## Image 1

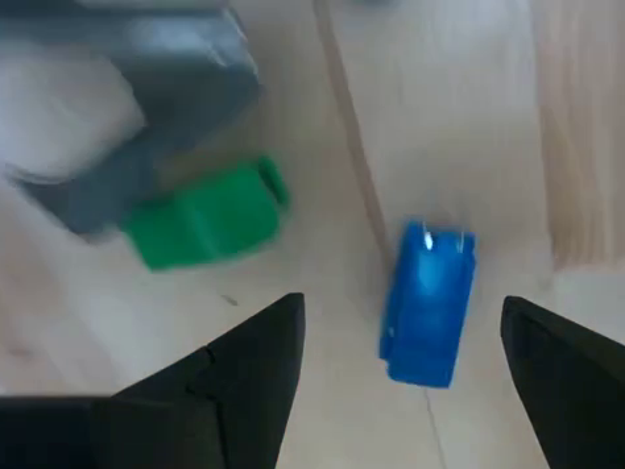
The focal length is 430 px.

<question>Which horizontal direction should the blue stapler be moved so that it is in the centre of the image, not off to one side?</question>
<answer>left</answer>
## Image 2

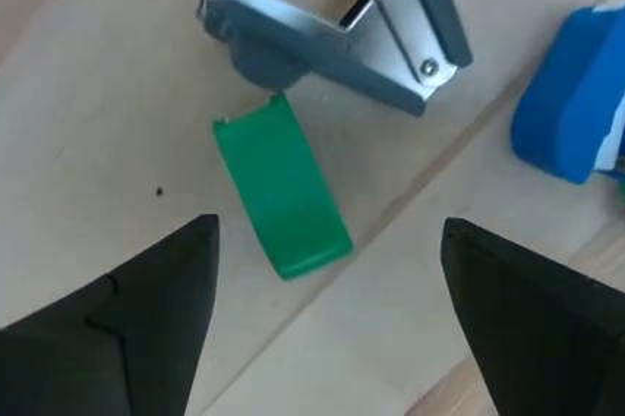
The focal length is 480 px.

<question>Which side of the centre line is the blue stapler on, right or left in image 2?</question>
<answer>right</answer>
